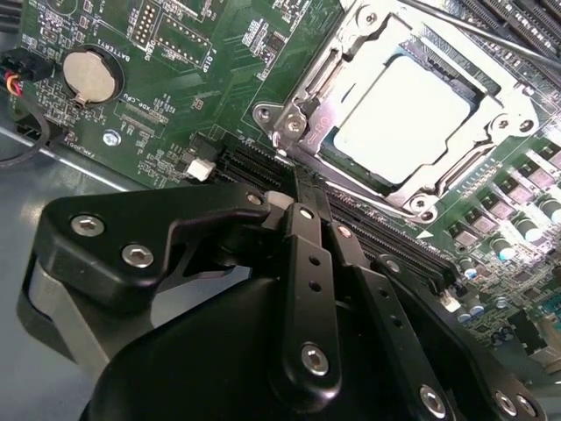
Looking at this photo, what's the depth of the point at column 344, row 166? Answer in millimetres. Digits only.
158
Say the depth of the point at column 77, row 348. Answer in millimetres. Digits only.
67
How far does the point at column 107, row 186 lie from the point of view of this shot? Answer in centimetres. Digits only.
16.0
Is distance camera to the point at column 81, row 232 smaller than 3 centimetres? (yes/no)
No.
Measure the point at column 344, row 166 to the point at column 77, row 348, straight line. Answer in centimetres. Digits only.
12.3
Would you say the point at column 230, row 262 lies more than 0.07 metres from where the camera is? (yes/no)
Yes.
